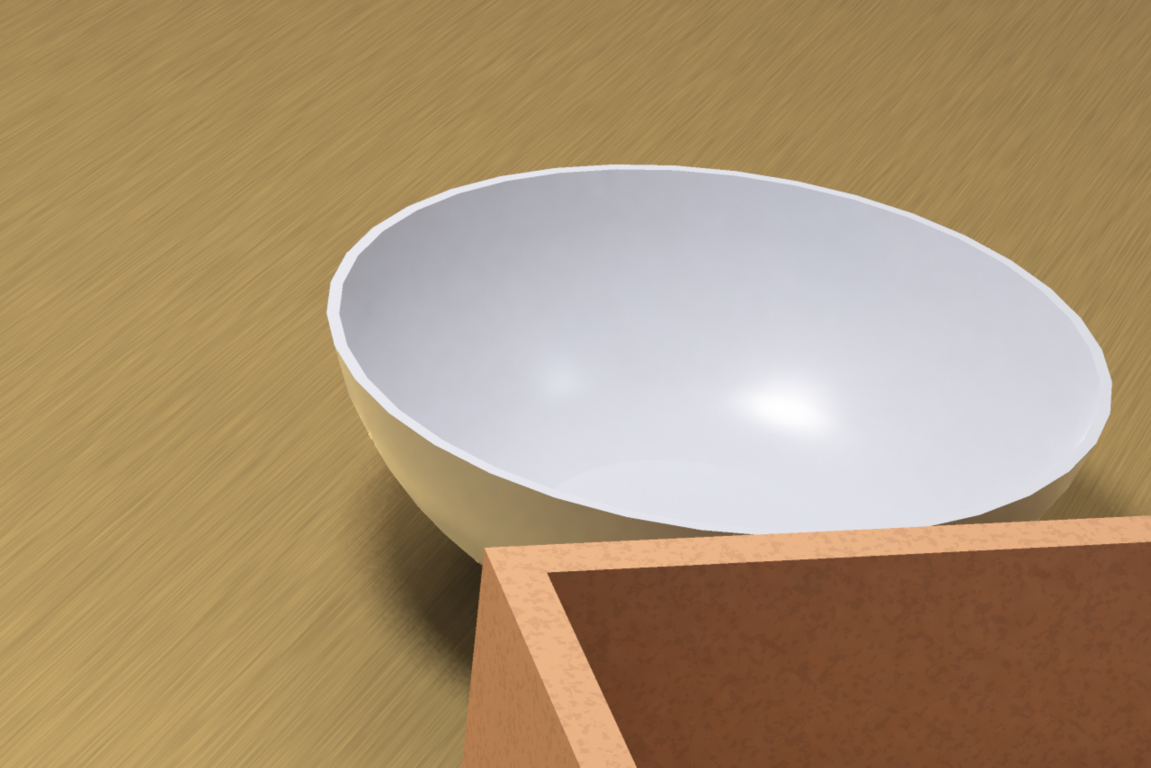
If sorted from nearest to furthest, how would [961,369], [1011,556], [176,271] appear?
[1011,556] → [961,369] → [176,271]

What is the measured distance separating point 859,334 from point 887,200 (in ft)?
0.539

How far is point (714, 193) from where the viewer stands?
0.893 metres

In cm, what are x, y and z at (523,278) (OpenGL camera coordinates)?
(-1.4, 2.8, -87.9)

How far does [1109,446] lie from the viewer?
0.912m

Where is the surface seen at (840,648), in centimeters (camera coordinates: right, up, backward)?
(5.7, -5.7, -71.0)

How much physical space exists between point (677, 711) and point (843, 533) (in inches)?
2.05

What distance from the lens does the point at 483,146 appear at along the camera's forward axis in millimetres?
1046

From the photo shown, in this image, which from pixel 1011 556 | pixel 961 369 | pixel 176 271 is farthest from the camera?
pixel 176 271

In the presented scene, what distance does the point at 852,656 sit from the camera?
2.334 feet

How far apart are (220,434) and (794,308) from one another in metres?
0.157

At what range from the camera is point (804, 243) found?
0.891m

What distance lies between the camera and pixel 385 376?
0.829m

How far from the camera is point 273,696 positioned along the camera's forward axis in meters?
0.764

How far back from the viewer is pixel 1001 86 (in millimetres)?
1133

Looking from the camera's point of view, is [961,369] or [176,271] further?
[176,271]

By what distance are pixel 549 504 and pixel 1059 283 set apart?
313mm

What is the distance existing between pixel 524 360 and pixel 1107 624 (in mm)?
207

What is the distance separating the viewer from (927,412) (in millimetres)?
866

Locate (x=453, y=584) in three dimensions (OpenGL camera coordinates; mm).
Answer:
(-30, -49, -815)

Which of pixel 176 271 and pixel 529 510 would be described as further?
pixel 176 271

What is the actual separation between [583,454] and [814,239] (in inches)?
3.46
